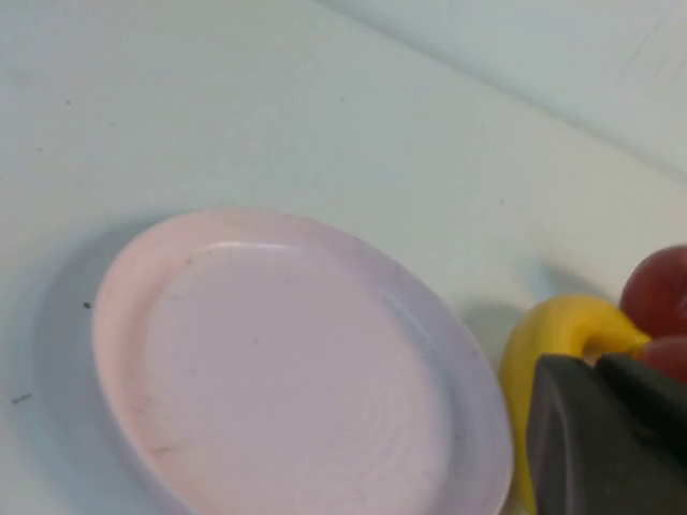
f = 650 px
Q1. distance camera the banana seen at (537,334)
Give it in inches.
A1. 12.6 in

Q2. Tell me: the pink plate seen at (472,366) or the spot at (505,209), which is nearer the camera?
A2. the pink plate seen at (472,366)

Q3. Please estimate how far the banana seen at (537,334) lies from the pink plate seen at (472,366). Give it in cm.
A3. 3.6 cm

